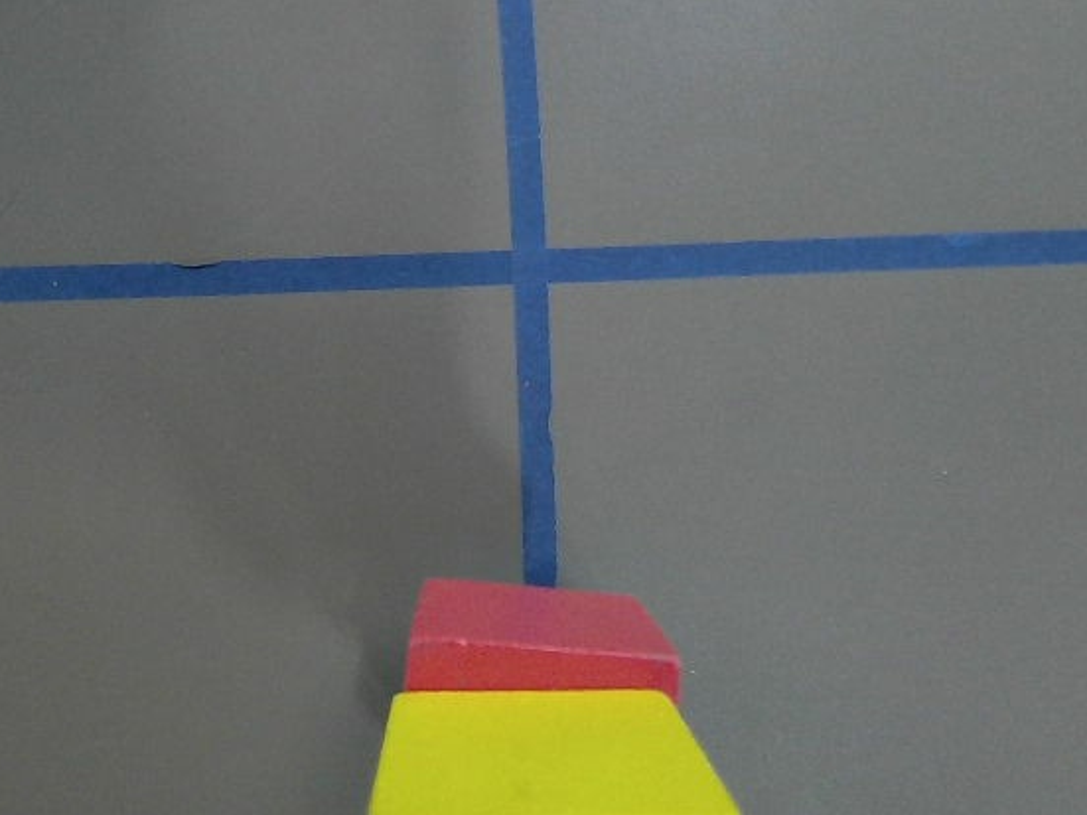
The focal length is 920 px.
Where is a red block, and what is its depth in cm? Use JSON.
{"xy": [484, 636], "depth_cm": 19.0}
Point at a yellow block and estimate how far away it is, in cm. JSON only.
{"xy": [484, 768], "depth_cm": 15.3}
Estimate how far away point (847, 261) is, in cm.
26.6
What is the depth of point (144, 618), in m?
0.265
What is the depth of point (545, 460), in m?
0.266
